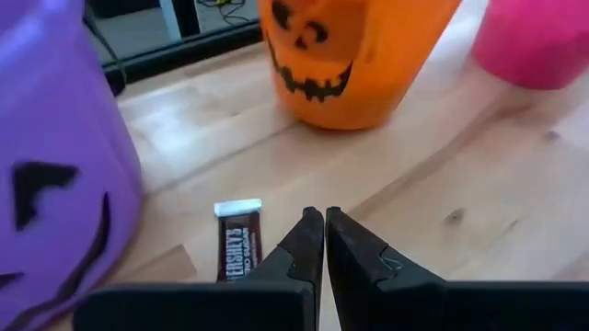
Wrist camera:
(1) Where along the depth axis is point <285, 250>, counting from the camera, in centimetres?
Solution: roughly 7.2 cm
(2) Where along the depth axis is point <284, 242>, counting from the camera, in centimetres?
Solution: roughly 7.7 cm
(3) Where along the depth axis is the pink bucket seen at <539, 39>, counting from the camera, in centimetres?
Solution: roughly 27.5 cm
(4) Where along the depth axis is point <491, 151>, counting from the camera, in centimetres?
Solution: roughly 25.2 cm
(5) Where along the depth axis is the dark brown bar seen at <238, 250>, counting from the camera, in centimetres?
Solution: roughly 18.8 cm
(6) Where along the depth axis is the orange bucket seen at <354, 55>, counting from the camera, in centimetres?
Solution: roughly 17.7 cm
